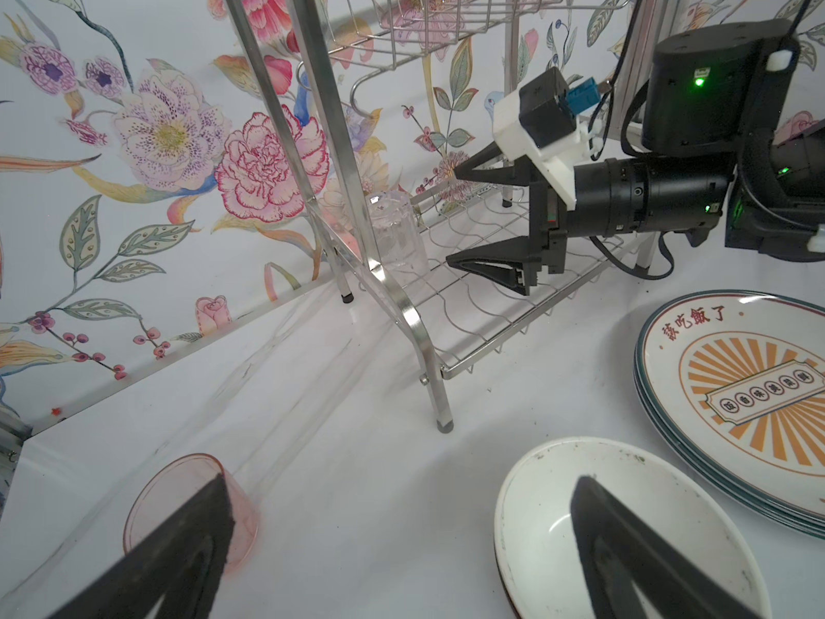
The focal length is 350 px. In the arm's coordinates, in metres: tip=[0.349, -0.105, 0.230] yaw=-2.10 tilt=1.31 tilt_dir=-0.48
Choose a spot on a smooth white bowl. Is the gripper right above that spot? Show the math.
Smooth white bowl: at (539, 564)
Going straight down, the gripper lands: below the image
Gap right in the image ≈ 0.055 m
Gap up in the image ≈ 0.019 m
Image right, in the arm's axes = (cos(yaw), sin(yaw)) = (cos(-2.10), sin(-2.10)) = (-0.505, -0.863)
Image up, in the arm's axes = (-sin(yaw), cos(yaw)) = (0.863, -0.505)
Move = gap right * image right + gap up * image up = 0.055 * (-0.505, -0.863) + 0.019 * (0.863, -0.505) = (-0.011, -0.057) m
Target = tip + move = (0.349, -0.105) + (-0.011, -0.057) = (0.338, -0.162) m
Length of the move = sqrt((-0.011)^2 + (-0.057)^2) = 0.058 m
Lined up (within 0.02 m)? 0.058 >= 0.02, so no
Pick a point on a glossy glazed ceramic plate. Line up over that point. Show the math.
Glossy glazed ceramic plate: at (773, 385)
Going straight down, the gripper lands: below the image
Gap right in the image ≈ 0.286 m
Gap up in the image ≈ 0.136 m
Image right, in the arm's axes = (cos(yaw), sin(yaw)) = (cos(-2.10), sin(-2.10)) = (-0.505, -0.863)
Image up, in the arm's axes = (-sin(yaw), cos(yaw)) = (0.863, -0.505)
Move = gap right * image right + gap up * image up = 0.286 * (-0.505, -0.863) + 0.136 * (0.863, -0.505) = (-0.027, -0.315) m
Target = tip + move = (0.349, -0.105) + (-0.027, -0.315) = (0.322, -0.420) m
Length of the move = sqrt((-0.027)^2 + (-0.315)^2) = 0.316 m
Lined up before moving (within 0.02 m)? 0.316 >= 0.02, so no
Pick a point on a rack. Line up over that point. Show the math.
Rack: at (449, 308)
Going straight down, the gripper lands: below the image
Gap right in the image ≈ 0.027 m
Gap up in the image ≈ 0.293 m
Image right, in the arm's axes = (cos(yaw), sin(yaw)) = (cos(-2.10), sin(-2.10)) = (-0.505, -0.863)
Image up, in the arm's axes = (-sin(yaw), cos(yaw)) = (0.863, -0.505)
Move = gap right * image right + gap up * image up = 0.027 * (-0.505, -0.863) + 0.293 * (0.863, -0.505) = (0.239, -0.171) m
Target = tip + move = (0.349, -0.105) + (0.239, -0.171) = (0.588, -0.276) m
Length of the move = sqrt(0.239^2 + (-0.171)^2) = 0.294 m
Lined up before moving (within 0.02 m)? 0.294 >= 0.02, so no
